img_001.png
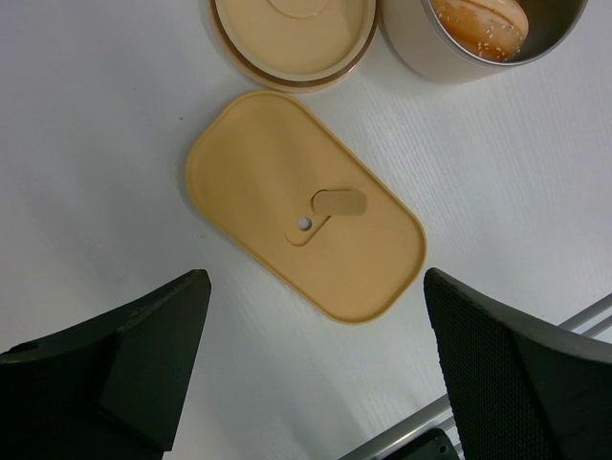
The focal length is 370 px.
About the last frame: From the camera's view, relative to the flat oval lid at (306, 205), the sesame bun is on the right.
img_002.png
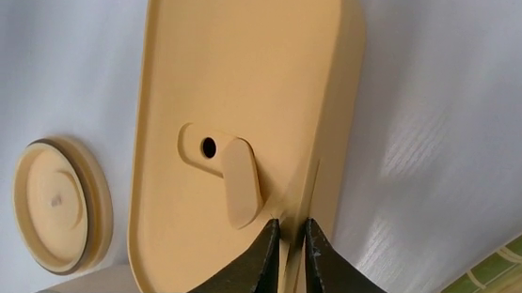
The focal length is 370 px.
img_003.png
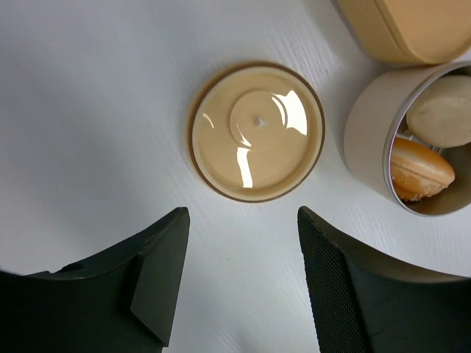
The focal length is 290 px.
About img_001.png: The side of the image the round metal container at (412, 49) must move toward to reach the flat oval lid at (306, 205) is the left.
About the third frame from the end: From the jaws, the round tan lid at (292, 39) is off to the left as seen in the photo.
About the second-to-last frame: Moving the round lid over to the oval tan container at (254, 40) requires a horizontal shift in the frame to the right.
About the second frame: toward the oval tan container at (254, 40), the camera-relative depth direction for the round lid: closer
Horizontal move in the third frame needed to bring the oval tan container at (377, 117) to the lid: left.
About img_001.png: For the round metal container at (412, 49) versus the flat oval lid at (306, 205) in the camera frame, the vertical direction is up.
